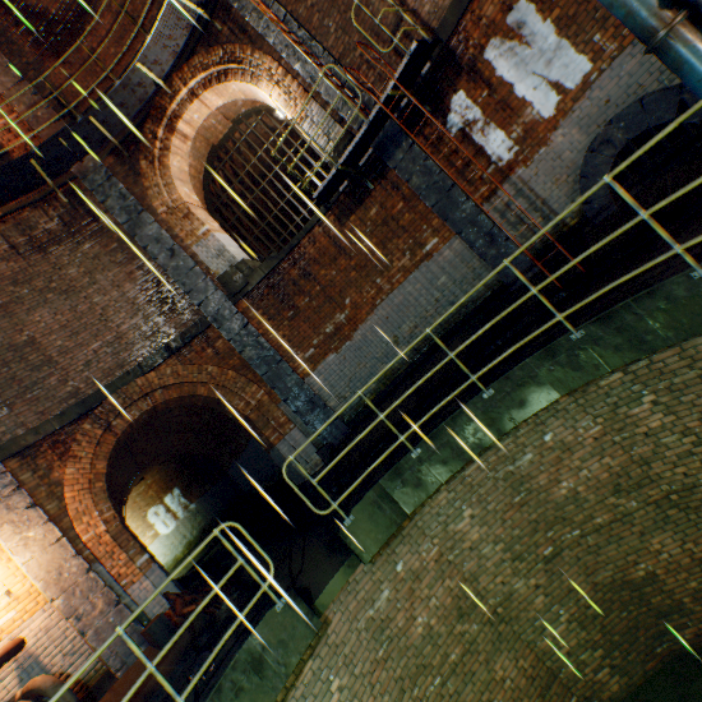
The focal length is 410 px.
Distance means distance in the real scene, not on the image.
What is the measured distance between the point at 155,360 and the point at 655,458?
31.0 feet

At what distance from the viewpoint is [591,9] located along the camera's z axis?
19.9ft

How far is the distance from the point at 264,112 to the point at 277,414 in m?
9.14

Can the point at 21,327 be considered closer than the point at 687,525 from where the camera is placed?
No

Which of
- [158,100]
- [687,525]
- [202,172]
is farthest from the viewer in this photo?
[202,172]

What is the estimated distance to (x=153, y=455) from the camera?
16345 mm

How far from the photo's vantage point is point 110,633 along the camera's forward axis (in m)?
6.67

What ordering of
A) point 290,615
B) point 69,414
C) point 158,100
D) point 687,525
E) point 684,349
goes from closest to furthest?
point 684,349 < point 290,615 < point 687,525 < point 69,414 < point 158,100

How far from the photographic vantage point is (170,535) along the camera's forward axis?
68.6 ft

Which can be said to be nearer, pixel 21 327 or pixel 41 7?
pixel 21 327

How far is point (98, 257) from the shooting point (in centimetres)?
969

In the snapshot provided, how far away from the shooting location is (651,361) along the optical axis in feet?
17.1

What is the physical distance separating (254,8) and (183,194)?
14.1ft

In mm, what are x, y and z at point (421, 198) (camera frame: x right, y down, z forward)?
(1481, -3216, 8680)

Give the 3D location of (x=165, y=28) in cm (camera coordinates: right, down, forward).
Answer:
(-410, -710, 894)

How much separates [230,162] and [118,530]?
1059 cm

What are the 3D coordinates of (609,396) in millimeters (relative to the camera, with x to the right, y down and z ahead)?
(3540, 624, 5701)

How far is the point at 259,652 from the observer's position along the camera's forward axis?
494cm

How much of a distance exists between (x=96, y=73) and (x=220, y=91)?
3.19 m

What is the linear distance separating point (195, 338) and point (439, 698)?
8.25m

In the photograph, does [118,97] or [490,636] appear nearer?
[490,636]

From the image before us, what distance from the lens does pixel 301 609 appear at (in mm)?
5443

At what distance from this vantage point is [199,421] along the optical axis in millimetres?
14092
